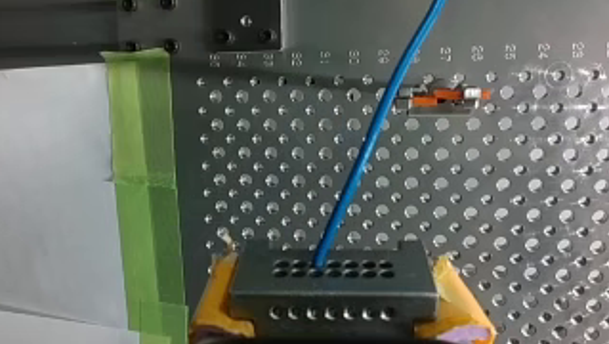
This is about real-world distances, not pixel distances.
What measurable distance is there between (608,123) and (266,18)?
0.23 metres

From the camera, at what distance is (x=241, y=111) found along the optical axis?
41.3cm

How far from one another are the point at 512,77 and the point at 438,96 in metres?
0.16

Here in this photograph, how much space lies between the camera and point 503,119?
0.37 metres

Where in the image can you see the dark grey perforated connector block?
(329, 297)

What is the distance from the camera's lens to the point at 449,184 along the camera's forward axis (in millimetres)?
386

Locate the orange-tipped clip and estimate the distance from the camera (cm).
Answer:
(443, 96), 22.6 cm

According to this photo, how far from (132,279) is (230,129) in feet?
0.48

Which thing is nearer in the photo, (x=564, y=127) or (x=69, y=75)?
(x=564, y=127)

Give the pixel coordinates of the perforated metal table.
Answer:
(587,237)

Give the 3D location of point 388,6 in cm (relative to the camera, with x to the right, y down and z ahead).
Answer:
(5.5, -10.8, 37.9)

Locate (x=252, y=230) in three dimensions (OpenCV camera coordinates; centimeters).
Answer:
(-3.8, 4.3, 42.5)

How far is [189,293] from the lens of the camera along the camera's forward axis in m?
0.45

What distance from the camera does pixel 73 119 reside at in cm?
44.7

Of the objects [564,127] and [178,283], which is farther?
[178,283]

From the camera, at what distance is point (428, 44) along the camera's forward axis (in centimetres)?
37.6

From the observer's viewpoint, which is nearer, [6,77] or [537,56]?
[537,56]

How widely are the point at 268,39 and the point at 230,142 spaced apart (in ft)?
0.26

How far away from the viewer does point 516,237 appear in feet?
1.25

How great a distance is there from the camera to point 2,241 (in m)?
0.48
